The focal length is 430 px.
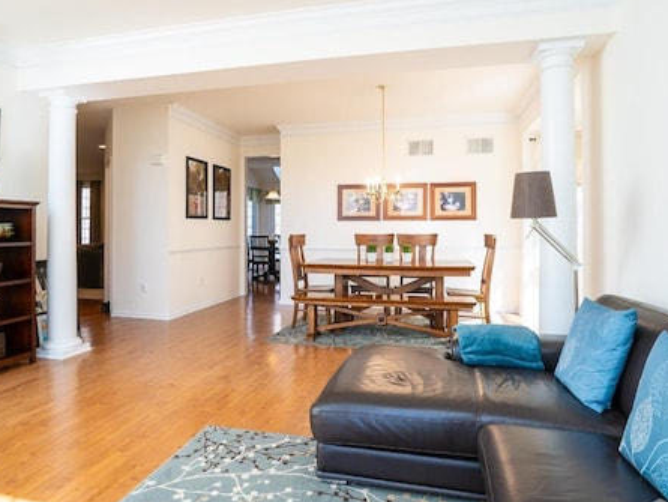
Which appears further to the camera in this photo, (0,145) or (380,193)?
(380,193)

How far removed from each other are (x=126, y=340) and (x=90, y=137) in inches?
176

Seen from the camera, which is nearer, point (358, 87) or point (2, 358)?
point (2, 358)

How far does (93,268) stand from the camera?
24.1ft

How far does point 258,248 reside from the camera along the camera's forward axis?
9426 millimetres

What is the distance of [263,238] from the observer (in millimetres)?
9842

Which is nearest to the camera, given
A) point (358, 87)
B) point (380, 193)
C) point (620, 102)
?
point (620, 102)

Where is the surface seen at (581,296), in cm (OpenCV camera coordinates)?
(189, 34, 338)

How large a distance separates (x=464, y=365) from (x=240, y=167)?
5.92m

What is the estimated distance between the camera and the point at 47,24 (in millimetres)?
3254

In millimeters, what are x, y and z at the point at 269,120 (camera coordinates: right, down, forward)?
(-957, -1932, 6302)

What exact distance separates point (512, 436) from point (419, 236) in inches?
142

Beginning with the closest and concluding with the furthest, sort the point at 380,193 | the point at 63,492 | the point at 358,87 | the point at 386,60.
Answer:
the point at 63,492 → the point at 386,60 → the point at 358,87 → the point at 380,193

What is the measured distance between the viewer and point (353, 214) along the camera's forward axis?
649cm

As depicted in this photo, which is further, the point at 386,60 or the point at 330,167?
the point at 330,167

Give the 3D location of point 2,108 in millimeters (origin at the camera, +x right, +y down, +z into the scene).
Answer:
(-2901, -1247, 3683)

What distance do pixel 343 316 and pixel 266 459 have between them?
3.06 metres

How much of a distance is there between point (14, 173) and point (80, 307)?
3099mm

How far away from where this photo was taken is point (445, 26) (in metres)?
2.93

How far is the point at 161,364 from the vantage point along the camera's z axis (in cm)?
376

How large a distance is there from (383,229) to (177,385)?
3.93m

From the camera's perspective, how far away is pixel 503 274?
237 inches

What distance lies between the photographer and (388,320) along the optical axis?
15.1 feet
